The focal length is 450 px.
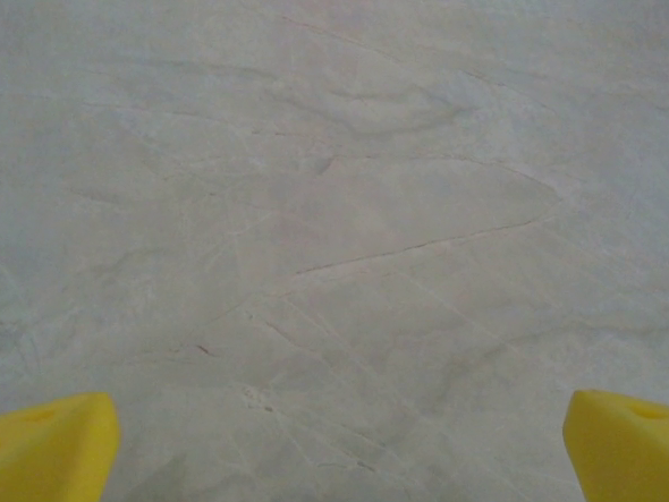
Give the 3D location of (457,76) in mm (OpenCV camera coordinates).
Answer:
(64, -90, 229)

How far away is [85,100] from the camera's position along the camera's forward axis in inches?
7.70

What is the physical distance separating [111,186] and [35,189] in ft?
0.090

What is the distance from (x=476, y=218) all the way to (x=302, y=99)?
3.84 inches

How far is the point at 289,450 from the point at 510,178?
0.466 ft

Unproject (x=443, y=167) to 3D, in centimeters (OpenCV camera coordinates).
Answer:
(4.8, -3.6, 19.3)

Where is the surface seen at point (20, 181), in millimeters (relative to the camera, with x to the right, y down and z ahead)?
(-120, -26, 169)

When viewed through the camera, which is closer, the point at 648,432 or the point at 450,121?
the point at 648,432

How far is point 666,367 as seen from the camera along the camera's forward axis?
151 millimetres

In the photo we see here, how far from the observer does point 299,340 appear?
0.474 ft

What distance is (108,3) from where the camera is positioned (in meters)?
0.236

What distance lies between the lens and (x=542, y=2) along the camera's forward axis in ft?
0.916

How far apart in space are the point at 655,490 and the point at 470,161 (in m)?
0.149

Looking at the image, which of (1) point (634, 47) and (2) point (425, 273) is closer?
(2) point (425, 273)

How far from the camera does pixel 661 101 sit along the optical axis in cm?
23.3

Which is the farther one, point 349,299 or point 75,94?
point 75,94

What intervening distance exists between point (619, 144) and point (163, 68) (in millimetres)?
222

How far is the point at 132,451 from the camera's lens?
123 millimetres

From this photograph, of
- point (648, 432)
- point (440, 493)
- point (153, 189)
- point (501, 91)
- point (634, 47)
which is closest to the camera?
point (648, 432)

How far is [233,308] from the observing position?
148 mm

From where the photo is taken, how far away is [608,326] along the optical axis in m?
0.157

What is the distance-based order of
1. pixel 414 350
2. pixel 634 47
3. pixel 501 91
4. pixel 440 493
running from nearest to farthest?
pixel 440 493 < pixel 414 350 < pixel 501 91 < pixel 634 47

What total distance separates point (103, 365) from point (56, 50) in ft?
0.543
